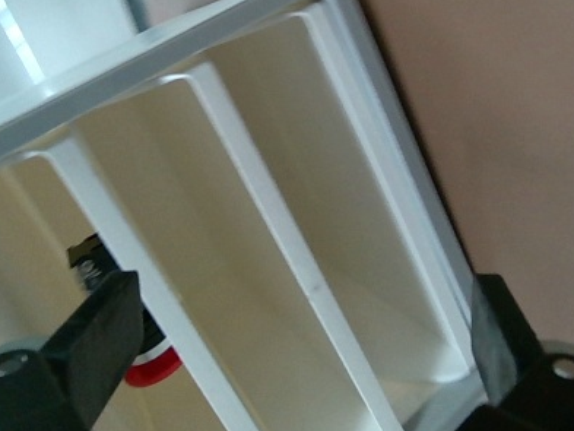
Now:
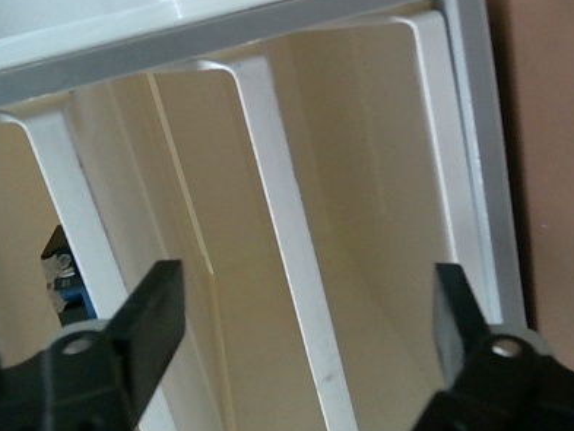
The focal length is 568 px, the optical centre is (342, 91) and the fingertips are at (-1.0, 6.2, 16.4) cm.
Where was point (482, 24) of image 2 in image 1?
[354, 3]
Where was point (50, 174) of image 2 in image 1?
[78, 189]
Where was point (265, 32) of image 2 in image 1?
[205, 44]
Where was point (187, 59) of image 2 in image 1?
[154, 76]
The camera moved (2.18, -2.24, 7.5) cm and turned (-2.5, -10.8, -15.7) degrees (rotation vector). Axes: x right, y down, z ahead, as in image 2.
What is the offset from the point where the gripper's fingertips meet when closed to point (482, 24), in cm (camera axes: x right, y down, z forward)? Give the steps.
In image 1: (354, 3)
Lens distortion: small
With the camera's turn undone = (354, 3) rotated by (2.5, 10.8, 15.7) degrees = (490, -3)
Shift in y = -3 - 24 = -27 px
Pixels from centre = -3 - 91 = -94 px
Depth = (focal length × move down - pixels from centre × move ahead) / shift = (568 × (-2.24) - (-94) × 7.5) / (-27) = (-1272.32 - (-705)) / (-27) = -567.32 / (-27) = 21.0 cm
Right of the camera = (x - centre x) × depth / focal length = (482 - 342) × 21.0 / 568 = 5.2 cm
Down from the camera = (y - centre y) × depth / focal length = (24 - 91) × 21.0 / 568 = -2.5 cm
Offset = (right, down, depth) - fingertips = (5.2, -2.5, 21.0) - (-1.0, 6.2, 16.4) = (6.2, -8.7, 4.6) cm
Between the fingers? no
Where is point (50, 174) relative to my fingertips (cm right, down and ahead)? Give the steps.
In image 1: (78, 189)
Lens distortion: small
With the camera's turn undone = (78, 189) rotated by (2.5, 10.8, 15.7) degrees = (187, 103)
Shift in x = 187 - 50 = 137 px
Pixels from centre = 187 - 342 = -155 px
Depth = (focal length × move right - pixels from centre × move ahead) / shift = (568 × 2.18 - (-155) × 7.5) / 137 = (1238.24 - (-1162.5)) / 137 = 2400.74 / 137 = 17.5 cm
Right of the camera = (x - centre x) × depth / focal length = (50 - 342) × 17.5 / 568 = -9.0 cm
Down from the camera = (y - centre y) × depth / focal length = (174 - 91) × 17.5 / 568 = 2.6 cm
Offset = (right, down, depth) - fingertips = (-9.0, 2.6, 17.5) - (-1.0, 6.2, 16.4) = (-8.0, -3.6, 1.1) cm
Between the fingers? no
